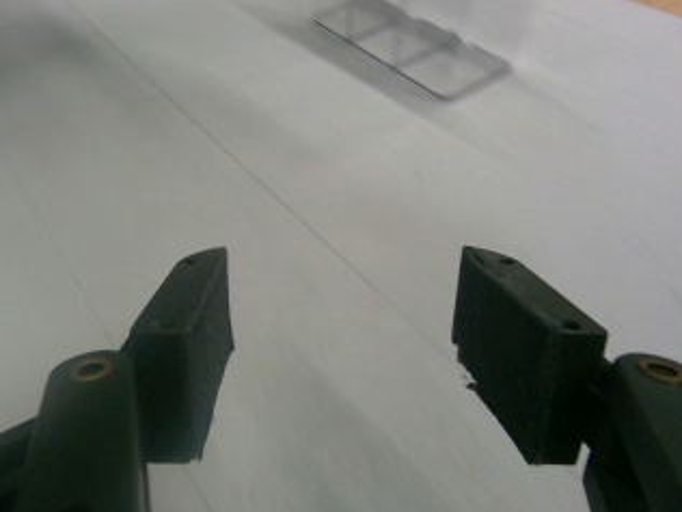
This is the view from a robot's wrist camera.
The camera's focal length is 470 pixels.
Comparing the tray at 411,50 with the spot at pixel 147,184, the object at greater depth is the tray at 411,50.
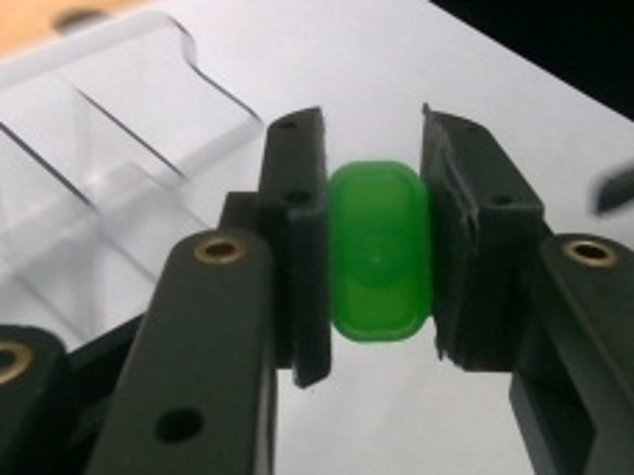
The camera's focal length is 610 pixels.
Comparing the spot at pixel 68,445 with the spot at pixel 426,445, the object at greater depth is the spot at pixel 426,445.
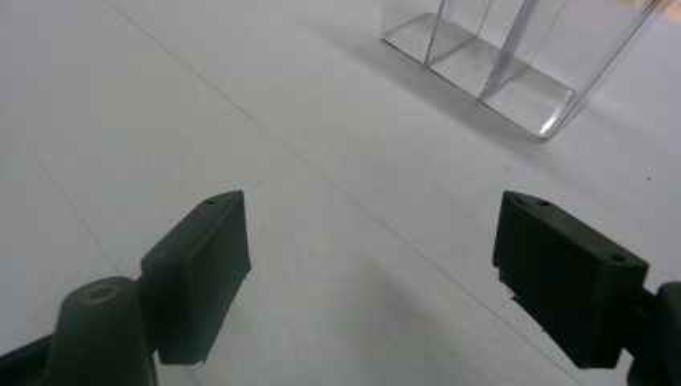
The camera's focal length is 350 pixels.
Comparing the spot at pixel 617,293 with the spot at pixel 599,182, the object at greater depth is the spot at pixel 599,182.
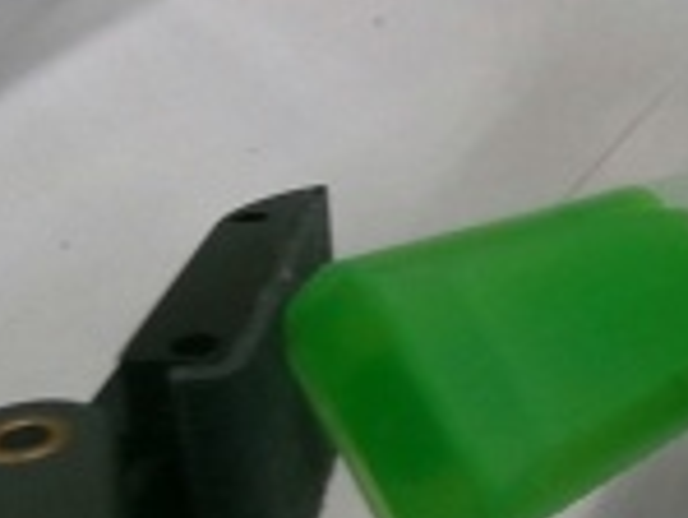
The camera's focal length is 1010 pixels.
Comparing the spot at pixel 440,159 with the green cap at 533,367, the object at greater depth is the spot at pixel 440,159.
